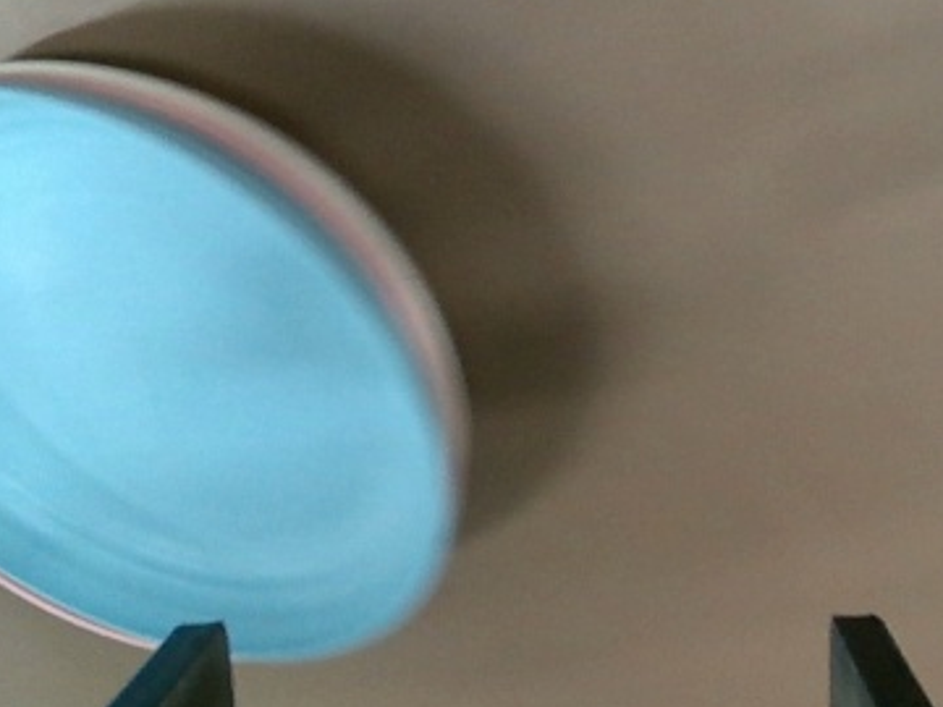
- Does the end effector need a leftward or rightward shift to align with the light blue plate at (100, 380)?
- Left.
- What up/down adjustment of the end effector, in its own frame, centers it on the pink plate at (383, 255) (meters)?
- 0.05 meters up.
- tcp to the light blue plate at (100, 380) along the approach axis, how far
(in meters)
- Roughly 0.14 meters.
- Give me the depth of the pink plate at (383, 255). (in meters)
- Roughly 0.26 meters.
- From the jaws, how far left or right is the pink plate at (383, 255) (meters)?
- 0.04 meters to the left.
